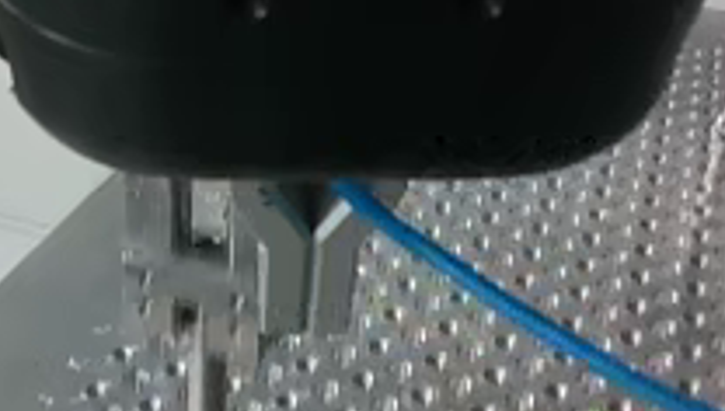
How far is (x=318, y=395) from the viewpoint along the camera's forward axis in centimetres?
35.1

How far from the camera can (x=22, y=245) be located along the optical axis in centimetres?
156.0

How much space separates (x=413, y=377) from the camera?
0.36 meters

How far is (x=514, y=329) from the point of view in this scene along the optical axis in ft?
1.28

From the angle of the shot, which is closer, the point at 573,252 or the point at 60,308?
the point at 60,308

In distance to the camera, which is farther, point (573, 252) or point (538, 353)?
point (573, 252)

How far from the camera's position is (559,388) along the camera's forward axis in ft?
1.20

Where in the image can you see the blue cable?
[594,363]

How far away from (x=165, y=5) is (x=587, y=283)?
0.36 metres

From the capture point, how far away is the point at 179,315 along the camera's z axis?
0.20 metres

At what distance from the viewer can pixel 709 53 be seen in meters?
0.62

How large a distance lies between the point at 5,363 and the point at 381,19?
0.30m

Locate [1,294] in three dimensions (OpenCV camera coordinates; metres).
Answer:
(-0.134, 0.033, 0.381)

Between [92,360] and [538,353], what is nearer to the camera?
[92,360]

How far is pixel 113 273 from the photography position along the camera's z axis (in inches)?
15.69

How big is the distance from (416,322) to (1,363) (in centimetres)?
14.8

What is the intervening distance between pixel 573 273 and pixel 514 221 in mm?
40

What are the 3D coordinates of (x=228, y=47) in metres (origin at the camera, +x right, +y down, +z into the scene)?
(-0.010, -0.012, 0.082)
